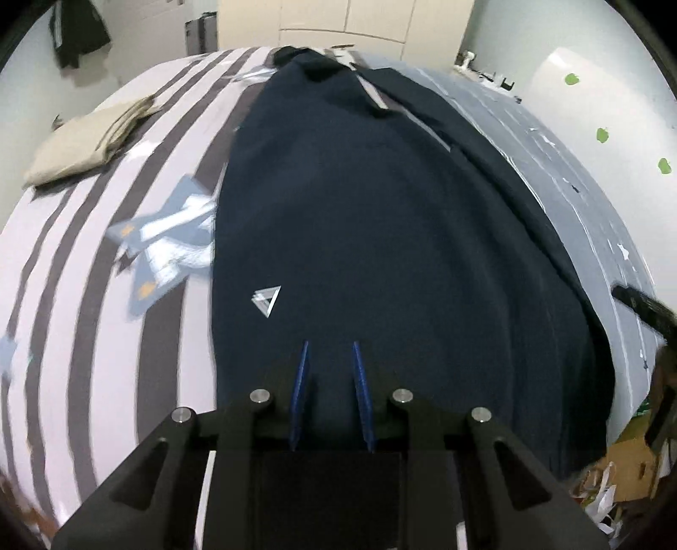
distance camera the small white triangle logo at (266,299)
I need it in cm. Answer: 18.5 centimeters
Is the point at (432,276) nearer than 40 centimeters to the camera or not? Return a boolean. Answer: true
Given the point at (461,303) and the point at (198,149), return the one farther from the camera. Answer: the point at (198,149)
